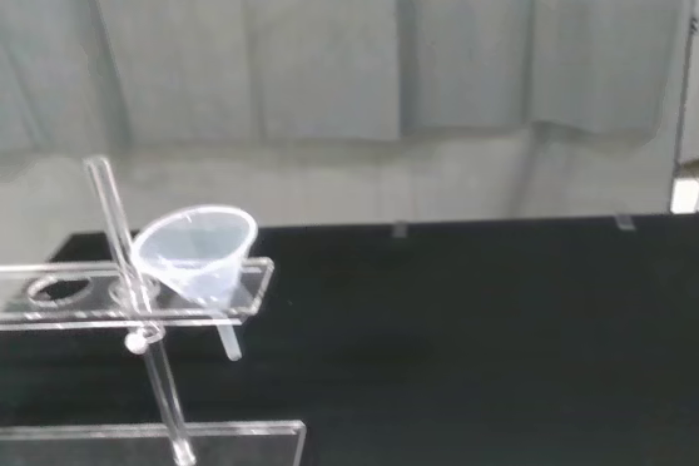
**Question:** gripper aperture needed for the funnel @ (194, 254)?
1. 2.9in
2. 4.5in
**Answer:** 1

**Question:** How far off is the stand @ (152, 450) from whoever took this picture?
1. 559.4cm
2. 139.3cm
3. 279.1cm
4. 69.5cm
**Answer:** 4

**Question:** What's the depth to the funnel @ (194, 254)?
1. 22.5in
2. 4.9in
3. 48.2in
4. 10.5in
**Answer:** 1

